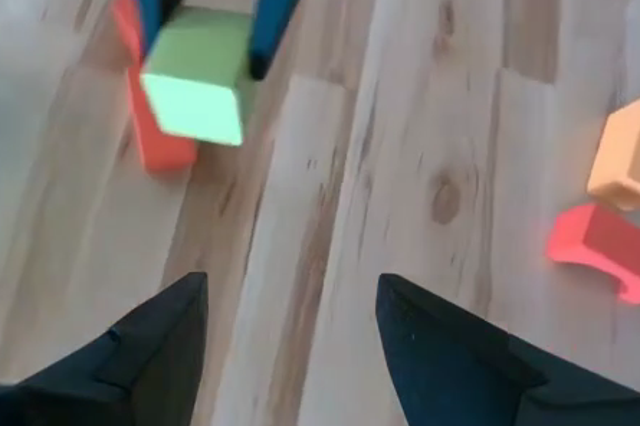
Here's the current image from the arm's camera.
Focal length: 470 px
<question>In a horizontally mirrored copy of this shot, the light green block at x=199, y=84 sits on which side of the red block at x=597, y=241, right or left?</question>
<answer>Right.</answer>
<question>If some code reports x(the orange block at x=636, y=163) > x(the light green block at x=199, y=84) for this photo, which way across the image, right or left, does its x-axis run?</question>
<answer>Right.</answer>
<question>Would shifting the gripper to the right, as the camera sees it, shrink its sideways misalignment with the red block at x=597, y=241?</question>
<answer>Yes.</answer>
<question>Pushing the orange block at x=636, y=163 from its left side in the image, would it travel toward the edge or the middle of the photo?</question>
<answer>The edge.</answer>
